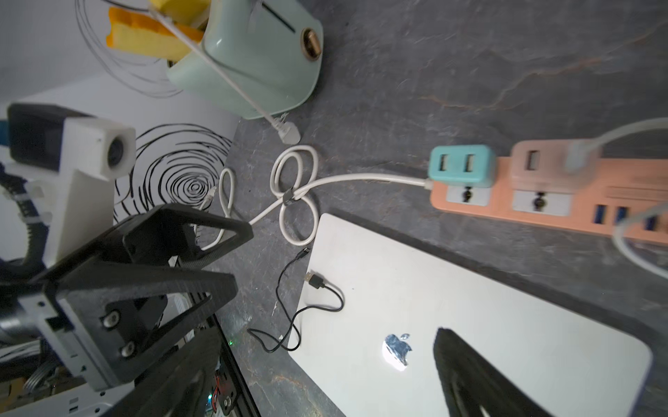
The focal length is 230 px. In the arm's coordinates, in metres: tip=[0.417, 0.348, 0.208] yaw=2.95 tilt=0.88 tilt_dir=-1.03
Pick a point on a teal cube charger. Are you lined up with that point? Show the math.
Teal cube charger: at (462, 165)
Going straight down, the gripper lands at: (441, 285)
Error right in the image ≈ 0.035 m
Error up in the image ≈ 0.092 m
Image right, in the arm's axes = (cos(yaw), sin(yaw)) = (cos(2.95), sin(2.95)) = (-0.982, 0.190)
Image up, in the arm's axes = (-sin(yaw), cos(yaw)) = (-0.190, -0.982)
Move = error right × image right + error up × image up = 0.035 × (-0.982, 0.190) + 0.092 × (-0.190, -0.982) = (-0.052, -0.084) m
New position = tip + move = (0.417, 0.348) + (-0.052, -0.084) = (0.365, 0.264) m
Length of the move = √((-0.052)² + (-0.084)²) = 0.099 m
Lined up (within 0.02 m)? 0.099 ≥ 0.02, so no
